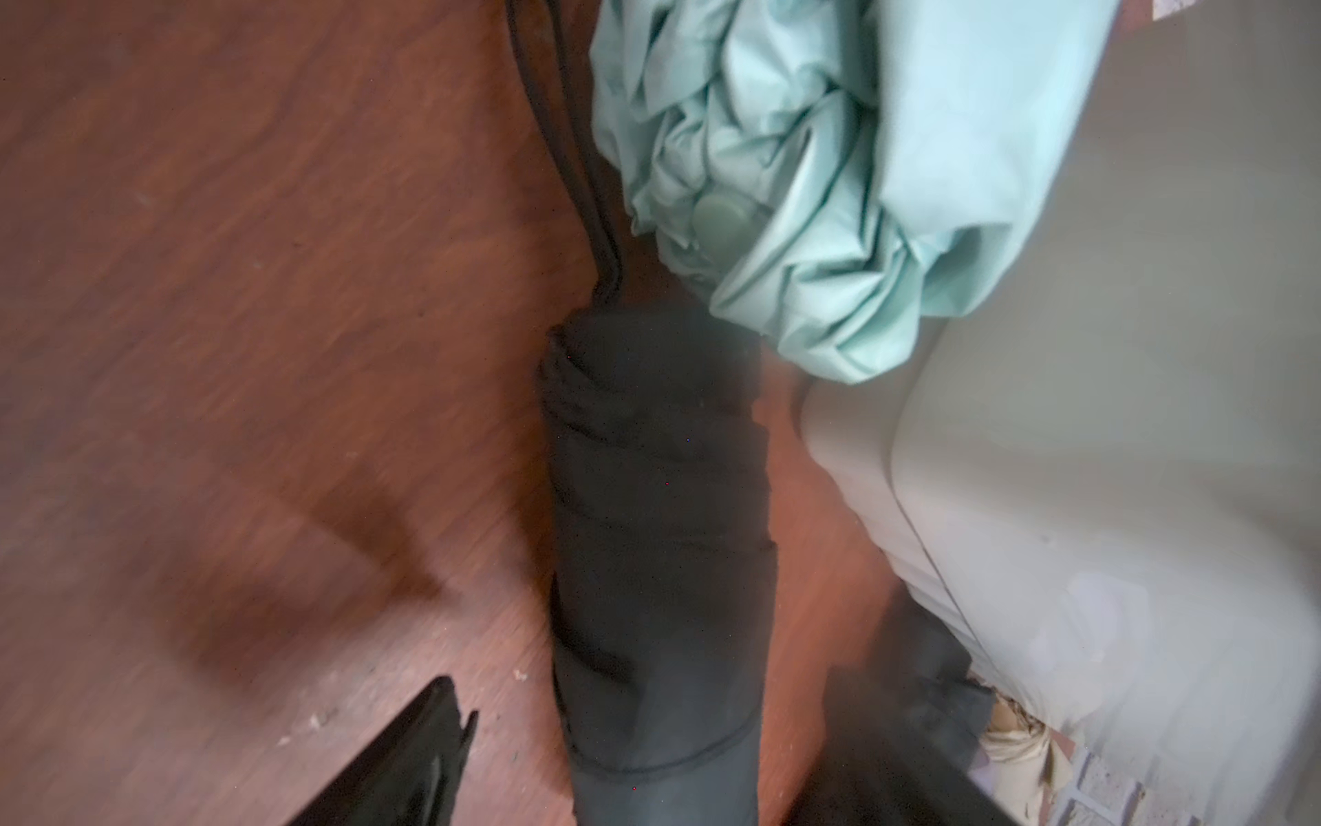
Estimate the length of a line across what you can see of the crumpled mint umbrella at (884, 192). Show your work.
Physical size ≈ 7.8 cm
Edges: (623, 192), (1048, 192)
Apparent size = 1048 - 623 = 425 px
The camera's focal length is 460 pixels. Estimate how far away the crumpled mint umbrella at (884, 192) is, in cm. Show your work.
Distance from the camera = focal length × physical size / apparent size = 460 × 7.8 / 425 = 8.4 cm
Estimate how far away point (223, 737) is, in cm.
9.3
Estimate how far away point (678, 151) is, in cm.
8.8
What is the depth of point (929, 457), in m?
0.122
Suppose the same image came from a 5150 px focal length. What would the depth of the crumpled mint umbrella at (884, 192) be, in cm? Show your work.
Distance from the camera = focal length × physical size / apparent size = 5150 × 7.8 / 425 = 94.5 cm
